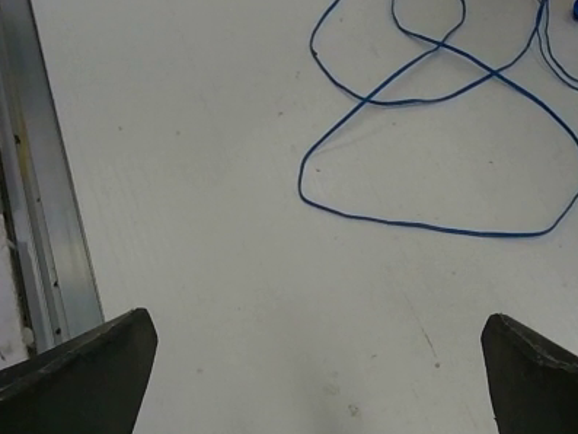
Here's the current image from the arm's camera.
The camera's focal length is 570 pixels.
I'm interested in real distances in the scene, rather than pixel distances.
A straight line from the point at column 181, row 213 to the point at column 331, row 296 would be 4.0 inches long.
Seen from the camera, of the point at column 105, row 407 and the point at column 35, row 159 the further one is the point at column 35, row 159.
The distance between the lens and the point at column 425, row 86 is 14.5 inches.
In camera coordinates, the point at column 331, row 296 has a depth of 11.9 inches.
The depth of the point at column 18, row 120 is 15.6 inches.
